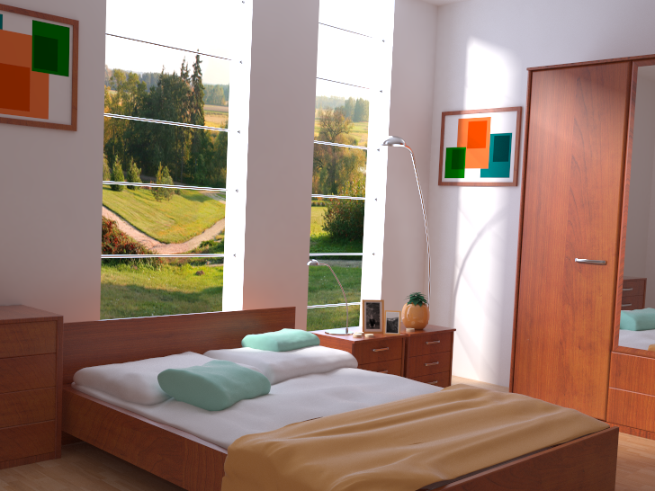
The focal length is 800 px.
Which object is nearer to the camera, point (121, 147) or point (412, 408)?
point (412, 408)

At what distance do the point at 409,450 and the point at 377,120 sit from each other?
3232 mm

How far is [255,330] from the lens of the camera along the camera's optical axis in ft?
14.3

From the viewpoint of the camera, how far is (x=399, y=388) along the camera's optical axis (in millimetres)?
3704

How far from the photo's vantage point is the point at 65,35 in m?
3.79

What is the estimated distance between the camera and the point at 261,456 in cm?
255

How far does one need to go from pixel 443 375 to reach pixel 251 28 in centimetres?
233

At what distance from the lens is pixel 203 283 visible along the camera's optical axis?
22.2 ft

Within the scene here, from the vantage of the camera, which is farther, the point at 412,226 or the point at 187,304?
the point at 187,304

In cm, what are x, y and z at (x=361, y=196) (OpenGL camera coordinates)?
(31, 45, -738)

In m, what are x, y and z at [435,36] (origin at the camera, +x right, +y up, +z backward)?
(0.76, 1.48, -5.68)

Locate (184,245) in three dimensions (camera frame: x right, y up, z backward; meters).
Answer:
(-1.18, -0.01, -6.67)

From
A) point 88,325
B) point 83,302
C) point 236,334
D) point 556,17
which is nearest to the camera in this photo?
point 88,325

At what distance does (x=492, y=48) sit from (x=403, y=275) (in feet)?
5.42

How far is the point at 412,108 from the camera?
18.2 feet

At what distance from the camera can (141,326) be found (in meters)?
3.87

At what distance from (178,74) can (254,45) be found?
2.16 meters

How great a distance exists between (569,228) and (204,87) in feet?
11.4

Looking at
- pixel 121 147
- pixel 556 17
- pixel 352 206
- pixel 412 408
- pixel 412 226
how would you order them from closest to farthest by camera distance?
pixel 412 408, pixel 556 17, pixel 412 226, pixel 121 147, pixel 352 206

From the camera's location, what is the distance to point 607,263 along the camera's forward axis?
4.27m

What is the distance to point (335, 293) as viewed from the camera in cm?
734

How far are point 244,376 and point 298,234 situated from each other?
165cm

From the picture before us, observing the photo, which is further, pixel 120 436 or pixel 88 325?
pixel 88 325
